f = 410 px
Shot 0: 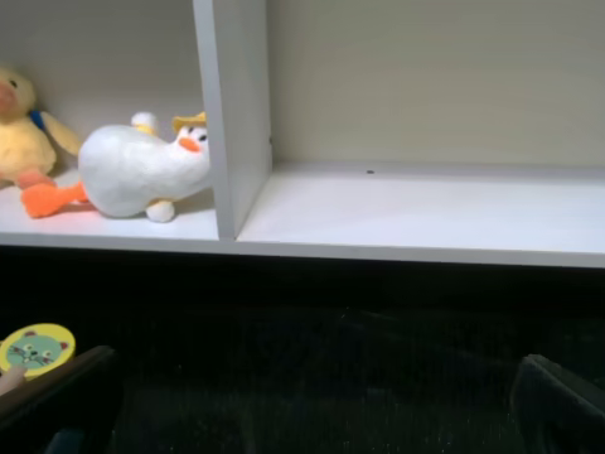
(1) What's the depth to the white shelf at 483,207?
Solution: Approx. 14.1 inches
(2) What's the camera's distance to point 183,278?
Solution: Approx. 17.4 inches
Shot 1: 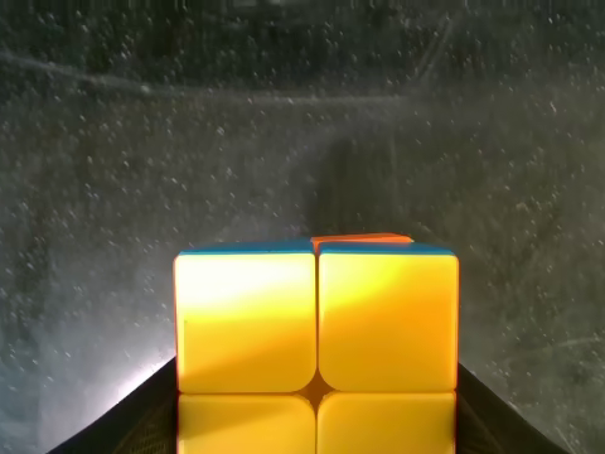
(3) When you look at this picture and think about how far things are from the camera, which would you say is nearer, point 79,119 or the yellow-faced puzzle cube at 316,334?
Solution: The yellow-faced puzzle cube at 316,334
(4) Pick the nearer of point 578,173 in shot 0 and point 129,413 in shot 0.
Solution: Point 129,413 in shot 0
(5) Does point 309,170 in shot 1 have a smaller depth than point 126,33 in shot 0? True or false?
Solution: True
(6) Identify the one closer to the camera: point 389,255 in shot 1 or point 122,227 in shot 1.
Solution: Point 389,255 in shot 1
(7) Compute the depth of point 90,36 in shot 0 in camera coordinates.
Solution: Approx. 16.1 inches
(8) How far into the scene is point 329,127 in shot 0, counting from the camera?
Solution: Approx. 17.4 inches
